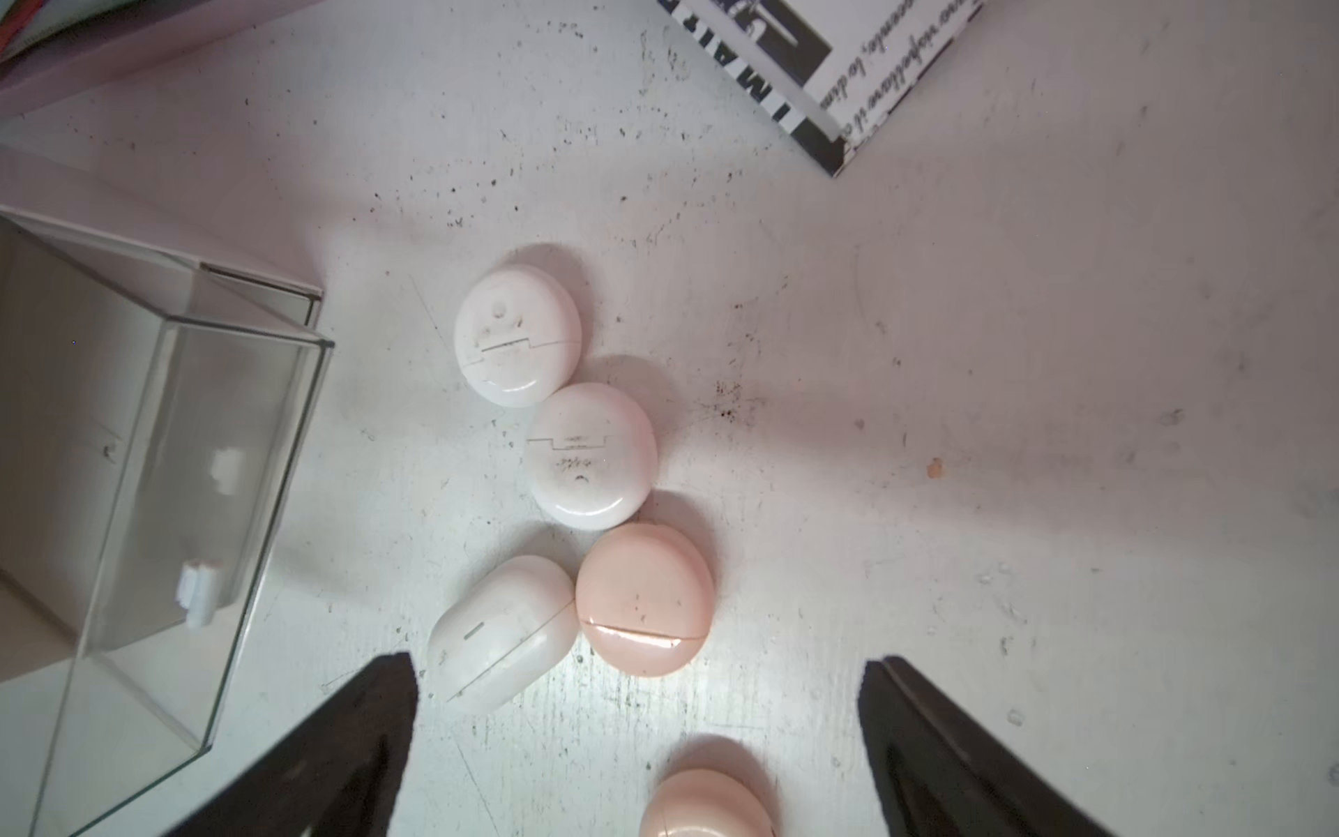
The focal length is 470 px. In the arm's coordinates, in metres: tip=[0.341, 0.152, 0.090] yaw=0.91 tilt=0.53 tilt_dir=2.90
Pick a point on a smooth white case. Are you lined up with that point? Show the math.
Smooth white case: pixel (504, 635)
Where the gripper would land: (694, 583)
Gap right in the picture: about -0.068 m
Gap up in the picture: about -0.021 m
Picture right, in the arm's axes = (cos(yaw), sin(yaw)) = (cos(0.91), sin(0.91)) = (0.614, 0.790)
Picture up, in the arm's axes = (-sin(yaw), cos(yaw)) = (-0.790, 0.614)
Move = gap right * picture right + gap up * picture up = -0.068 * (0.614, 0.790) + (-0.021) * (-0.790, 0.614) = (-0.025, -0.067) m
Goal = tip + move = (0.341, 0.152) + (-0.025, -0.067) = (0.316, 0.085) m
Distance to move = sqrt((-0.025)^2 + (-0.067)^2) = 0.072 m
Lined up (within 0.02 m)? 0.072 >= 0.02, so no
